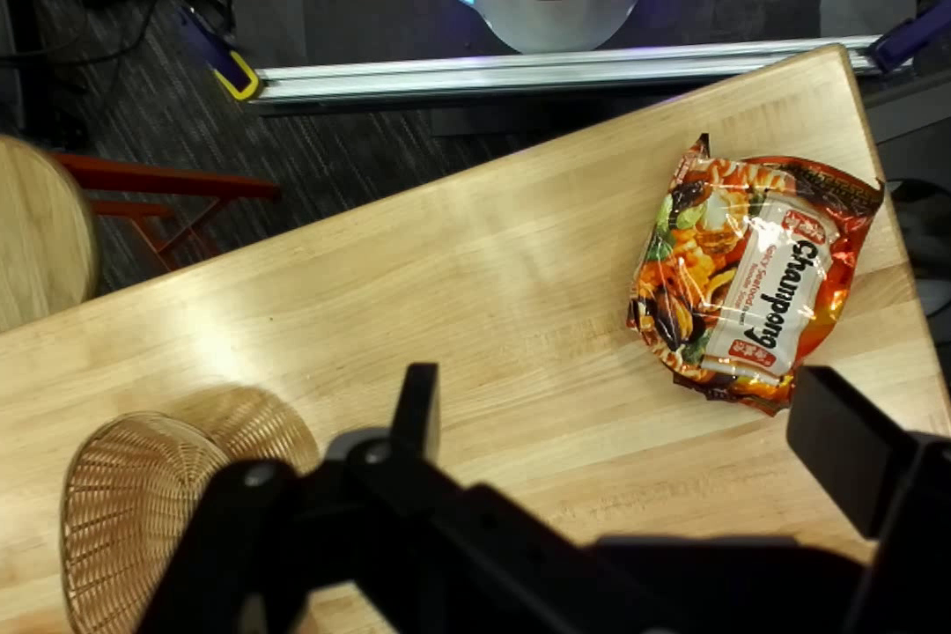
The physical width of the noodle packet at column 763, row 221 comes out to 5.1in.
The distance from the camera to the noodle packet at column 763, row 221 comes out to 16.2in.
